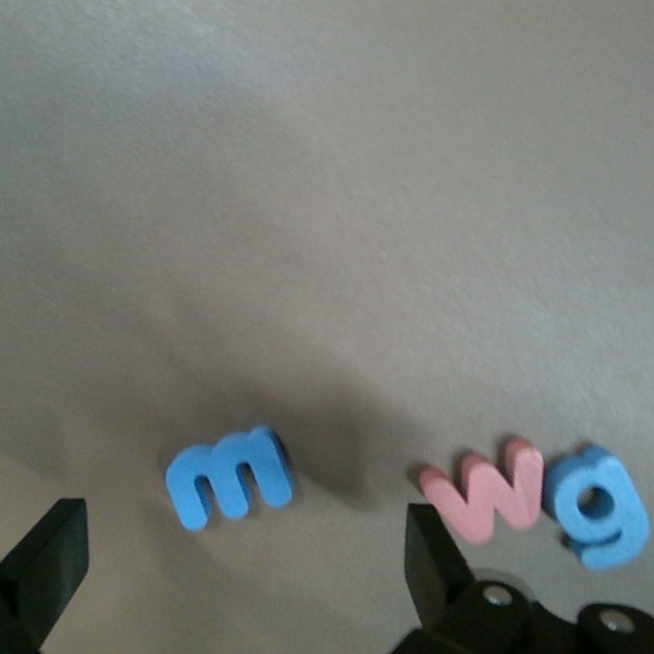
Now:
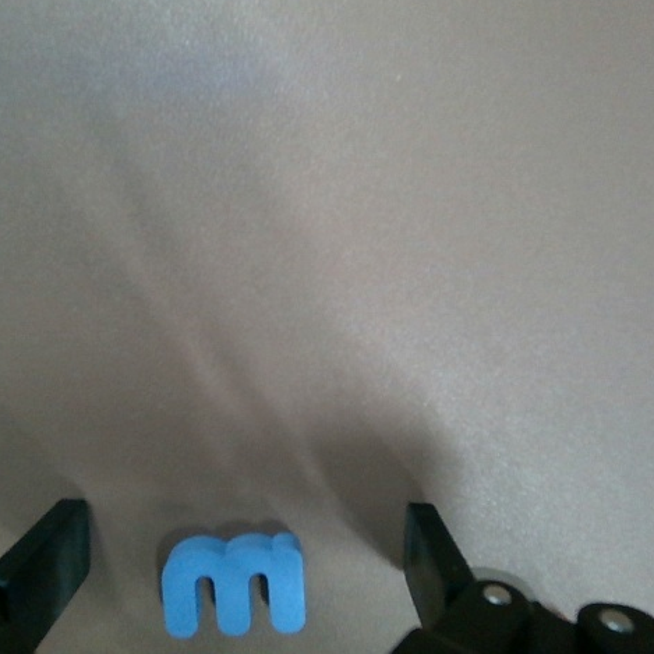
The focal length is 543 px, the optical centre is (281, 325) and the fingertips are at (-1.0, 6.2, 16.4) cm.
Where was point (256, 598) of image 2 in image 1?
[246, 482]
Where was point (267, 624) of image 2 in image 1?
[261, 501]
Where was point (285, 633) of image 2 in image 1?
[278, 508]
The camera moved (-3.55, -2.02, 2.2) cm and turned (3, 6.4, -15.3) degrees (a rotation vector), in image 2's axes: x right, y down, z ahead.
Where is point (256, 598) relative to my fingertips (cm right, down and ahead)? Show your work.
Same point in image 1: (246, 482)
Lens distortion: small
Corrected for the turn = (246, 482) rotated by (-3, -6.4, 15.3) degrees = (138, 492)
Shift in x = 138 - 256 = -118 px
Pixels from centre = 138 - 281 = -143 px
Depth = (focal length * move right - pixels from centre * move ahead) / shift = (543 * (-3.55) - (-143) * 2.2) / (-118) = (-1927.65 - (-314.6)) / (-118) = -1613.05 / (-118) = 13.7 cm
Right of the camera = (x - centre x) * depth / focal length = (256 - 281) * 13.7 / 543 = -0.6 cm
Down from the camera = (y - centre y) * depth / focal length = (598 - 325) * 13.7 / 543 = 6.9 cm
Offset = (right, down, depth) - fingertips = (-0.6, 6.9, 13.7) - (-1.0, 6.2, 16.4) = (0.4, 0.7, -2.7) cm
Between the fingers? maybe
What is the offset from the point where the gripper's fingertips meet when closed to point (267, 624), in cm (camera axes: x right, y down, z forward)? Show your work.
Same point in image 1: (261, 501)
Lens distortion: small
Corrected for the turn = (261, 501) rotated by (-3, -6.4, 15.3) degrees = (148, 515)
Shift in x = 148 - 267 = -119 px
Pixels from centre = 148 - 281 = -133 px
Depth = (focal length * move right - pixels from centre * move ahead) / shift = (543 * (-3.55) - (-133) * 2.2) / (-119) = (-1927.65 - (-292.6)) / (-119) = -1635.05 / (-119) = 13.7 cm
Right of the camera = (x - centre x) * depth / focal length = (267 - 281) * 13.7 / 543 = -0.4 cm
Down from the camera = (y - centre y) * depth / focal length = (624 - 325) * 13.7 / 543 = 7.5 cm
Offset = (right, down, depth) - fingertips = (-0.4, 7.5, 13.7) - (-1.0, 6.2, 16.4) = (0.6, 1.3, -2.7) cm
Between the fingers? maybe
